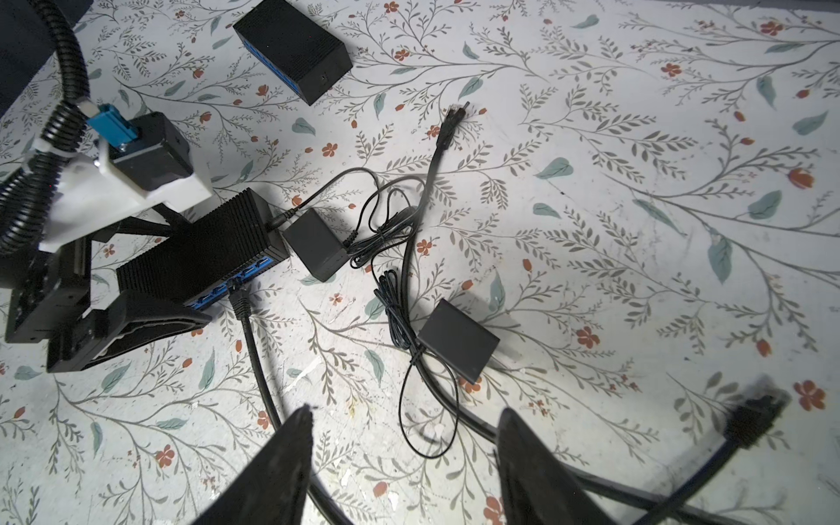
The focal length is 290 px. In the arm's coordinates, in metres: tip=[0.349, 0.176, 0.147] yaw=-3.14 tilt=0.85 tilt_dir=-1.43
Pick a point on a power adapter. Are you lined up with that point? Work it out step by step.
Power adapter: at (453, 336)
Going straight down, the gripper lands at: (430, 398)
Offset right in the picture ≈ 0.020 m
Offset up in the picture ≈ 0.039 m
Picture right, in the arm's axes = (cos(yaw), sin(yaw)) = (cos(-3.14), sin(-3.14)) = (-1.000, -0.002)
Picture up, in the arm's axes = (-sin(yaw), cos(yaw)) = (0.002, -1.000)
Move = offset right · picture right + offset up · picture up = 0.020 · (-1.000, -0.002) + 0.039 · (0.002, -1.000) = (-0.020, -0.039) m
Goal = tip + move = (0.349, 0.176) + (-0.020, -0.039) = (0.329, 0.137) m
Distance to move = √((-0.020)² + (-0.039)²) = 0.044 m
Lined up (within 0.02 m)? 0.044 ≥ 0.02, so no
